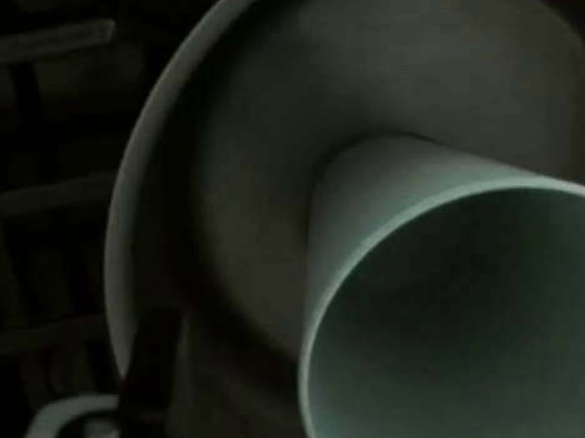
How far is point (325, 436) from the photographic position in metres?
0.206

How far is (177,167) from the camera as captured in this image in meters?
0.293

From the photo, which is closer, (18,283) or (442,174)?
(442,174)

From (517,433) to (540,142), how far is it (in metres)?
0.118

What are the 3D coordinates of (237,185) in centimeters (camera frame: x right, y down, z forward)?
(-1.9, -1.2, 31.9)

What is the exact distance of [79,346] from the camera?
0.341 m

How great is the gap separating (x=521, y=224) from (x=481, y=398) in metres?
0.061

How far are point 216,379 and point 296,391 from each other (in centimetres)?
4.2

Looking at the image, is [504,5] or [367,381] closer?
[367,381]

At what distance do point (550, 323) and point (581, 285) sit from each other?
2.0 centimetres

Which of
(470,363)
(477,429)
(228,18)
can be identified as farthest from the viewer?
(470,363)

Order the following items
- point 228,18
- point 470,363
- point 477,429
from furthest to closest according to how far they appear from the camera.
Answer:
1. point 470,363
2. point 477,429
3. point 228,18

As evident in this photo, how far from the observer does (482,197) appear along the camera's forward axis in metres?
0.322

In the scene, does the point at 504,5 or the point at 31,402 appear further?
the point at 31,402

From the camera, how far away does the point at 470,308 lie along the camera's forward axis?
0.310 metres

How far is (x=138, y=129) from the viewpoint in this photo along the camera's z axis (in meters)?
0.210

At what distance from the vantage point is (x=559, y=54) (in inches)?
12.35

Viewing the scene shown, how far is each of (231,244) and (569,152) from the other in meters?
0.123

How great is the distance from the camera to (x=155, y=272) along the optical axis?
0.269 m

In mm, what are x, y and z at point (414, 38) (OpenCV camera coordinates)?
(41, -61, 310)

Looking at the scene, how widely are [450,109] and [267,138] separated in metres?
0.064

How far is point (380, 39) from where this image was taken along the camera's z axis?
309mm

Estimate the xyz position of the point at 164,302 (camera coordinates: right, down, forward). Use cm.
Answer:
(-3.9, 2.5, 27.7)
